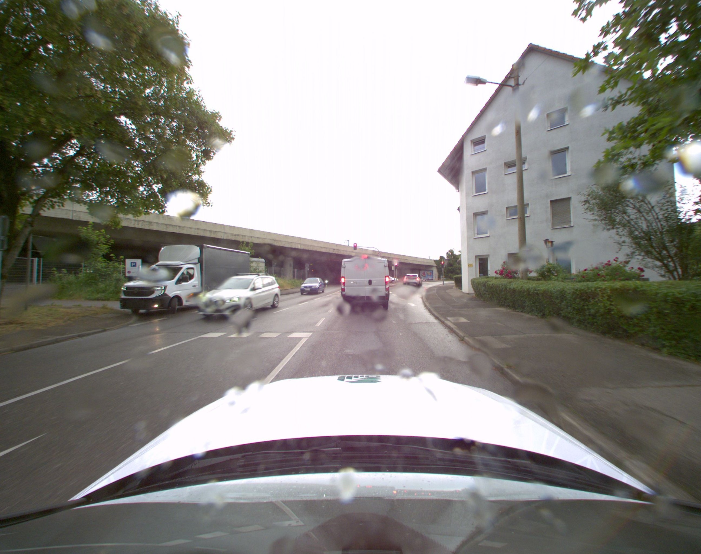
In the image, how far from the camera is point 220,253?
48.4 ft

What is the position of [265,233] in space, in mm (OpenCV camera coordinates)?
(-12354, -5671, 36187)

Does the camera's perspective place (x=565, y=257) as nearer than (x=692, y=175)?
No

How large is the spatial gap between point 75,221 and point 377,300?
2989 centimetres

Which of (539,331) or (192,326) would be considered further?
(192,326)

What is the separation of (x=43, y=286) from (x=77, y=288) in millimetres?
7115

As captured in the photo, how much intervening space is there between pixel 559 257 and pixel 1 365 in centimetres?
2010

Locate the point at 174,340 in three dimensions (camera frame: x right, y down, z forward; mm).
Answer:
(-4340, 1540, 6298)

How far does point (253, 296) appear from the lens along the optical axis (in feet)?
34.9

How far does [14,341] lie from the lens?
20.4 ft

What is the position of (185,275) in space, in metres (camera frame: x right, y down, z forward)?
(-7.77, 0.01, 11.97)

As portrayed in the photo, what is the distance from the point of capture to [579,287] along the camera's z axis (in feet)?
19.1

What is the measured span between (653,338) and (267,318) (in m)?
9.45

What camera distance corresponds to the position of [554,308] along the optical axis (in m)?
6.90

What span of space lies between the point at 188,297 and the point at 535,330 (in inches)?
535

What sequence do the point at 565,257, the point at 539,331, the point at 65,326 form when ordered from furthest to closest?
the point at 565,257 → the point at 65,326 → the point at 539,331

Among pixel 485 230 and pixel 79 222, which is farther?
pixel 79 222

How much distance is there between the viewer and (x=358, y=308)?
454 inches

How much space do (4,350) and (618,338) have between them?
41.9 ft

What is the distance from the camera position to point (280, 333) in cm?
683

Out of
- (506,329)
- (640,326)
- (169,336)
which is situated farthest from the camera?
(169,336)

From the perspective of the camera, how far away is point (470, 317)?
8090 millimetres

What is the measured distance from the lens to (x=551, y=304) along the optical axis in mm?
7000
